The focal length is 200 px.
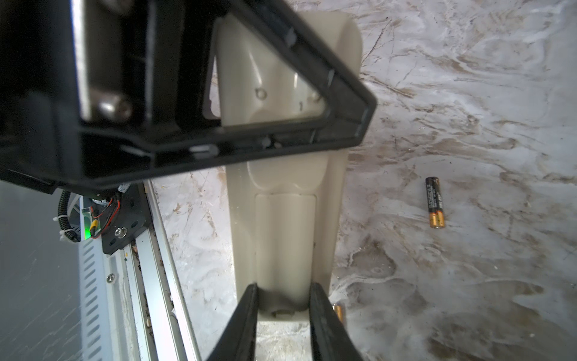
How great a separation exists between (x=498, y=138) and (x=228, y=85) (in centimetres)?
25.4

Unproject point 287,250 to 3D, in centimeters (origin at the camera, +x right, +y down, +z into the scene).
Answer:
(0.2, 2.8, 8.4)

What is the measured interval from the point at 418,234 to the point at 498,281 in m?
0.057

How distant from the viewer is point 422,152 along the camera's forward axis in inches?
8.16

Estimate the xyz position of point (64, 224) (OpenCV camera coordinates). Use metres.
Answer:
(-0.336, 0.066, 0.310)

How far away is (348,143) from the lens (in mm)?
65

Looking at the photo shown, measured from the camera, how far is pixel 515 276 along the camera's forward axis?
0.498 ft

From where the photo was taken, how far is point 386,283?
173 mm

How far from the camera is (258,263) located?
0.086 m

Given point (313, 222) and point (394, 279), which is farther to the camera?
point (394, 279)

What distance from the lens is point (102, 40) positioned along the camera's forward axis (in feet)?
0.139

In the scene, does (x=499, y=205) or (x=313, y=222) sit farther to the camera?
(x=499, y=205)

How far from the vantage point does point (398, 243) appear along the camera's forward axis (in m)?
0.182

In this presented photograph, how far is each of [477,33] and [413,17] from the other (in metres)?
0.080

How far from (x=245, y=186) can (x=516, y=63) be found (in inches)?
12.50

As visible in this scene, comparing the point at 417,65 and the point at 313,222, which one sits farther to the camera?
the point at 417,65

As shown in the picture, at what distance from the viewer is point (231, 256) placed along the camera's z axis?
222 mm
